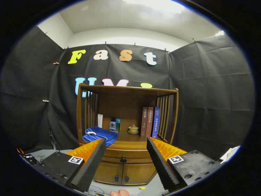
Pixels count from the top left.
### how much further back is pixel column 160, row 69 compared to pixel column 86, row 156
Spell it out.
One hundred sixteen centimetres.

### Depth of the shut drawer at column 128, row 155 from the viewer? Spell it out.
Thirty-nine centimetres.

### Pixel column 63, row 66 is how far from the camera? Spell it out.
One hundred six centimetres.

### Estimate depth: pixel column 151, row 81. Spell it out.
One hundred nineteen centimetres.

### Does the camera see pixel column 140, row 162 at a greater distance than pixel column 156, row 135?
No.

